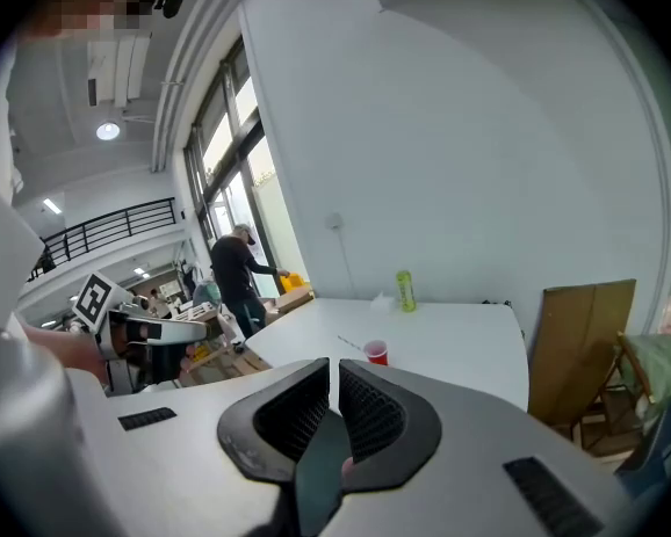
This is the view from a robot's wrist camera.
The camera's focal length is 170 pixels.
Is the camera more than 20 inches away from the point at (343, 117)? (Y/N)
Y.
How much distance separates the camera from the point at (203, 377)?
40.4 inches.
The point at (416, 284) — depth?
34.3 inches.
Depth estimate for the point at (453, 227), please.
26.9 inches.
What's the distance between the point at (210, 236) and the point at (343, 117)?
153.2 inches.
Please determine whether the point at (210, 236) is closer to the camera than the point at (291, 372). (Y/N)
N.
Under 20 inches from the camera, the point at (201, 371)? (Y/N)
N.
